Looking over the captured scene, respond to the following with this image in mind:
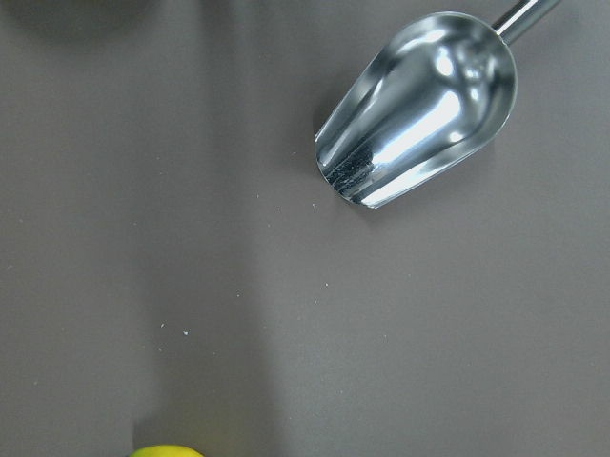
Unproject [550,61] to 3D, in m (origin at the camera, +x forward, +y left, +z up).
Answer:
(0.333, -0.185, 0.126)

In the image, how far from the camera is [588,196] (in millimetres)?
339

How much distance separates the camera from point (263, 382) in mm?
351

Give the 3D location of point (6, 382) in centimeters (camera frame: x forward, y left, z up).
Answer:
(35.3, 24.2, -12.5)

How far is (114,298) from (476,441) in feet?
1.02

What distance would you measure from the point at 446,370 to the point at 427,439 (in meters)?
0.06

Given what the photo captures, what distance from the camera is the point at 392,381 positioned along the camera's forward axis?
35.0cm

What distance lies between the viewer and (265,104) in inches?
13.30

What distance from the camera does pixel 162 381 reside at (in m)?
0.35

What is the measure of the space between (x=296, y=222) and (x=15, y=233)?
0.726 ft

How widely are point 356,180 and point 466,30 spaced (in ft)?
0.41

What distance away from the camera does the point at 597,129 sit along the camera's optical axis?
336mm

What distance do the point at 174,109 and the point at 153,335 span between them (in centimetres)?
17.9

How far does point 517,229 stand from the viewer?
341 millimetres

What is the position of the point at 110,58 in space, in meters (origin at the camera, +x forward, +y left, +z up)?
(0.337, 0.150, 0.129)

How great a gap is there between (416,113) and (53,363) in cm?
34.2

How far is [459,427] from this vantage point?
0.35m

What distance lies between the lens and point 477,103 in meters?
0.31
